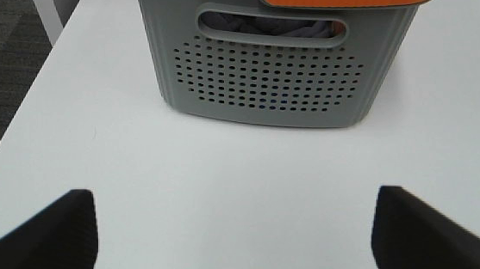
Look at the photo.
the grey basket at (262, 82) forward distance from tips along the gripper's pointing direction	273 millimetres
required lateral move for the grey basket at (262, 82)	right
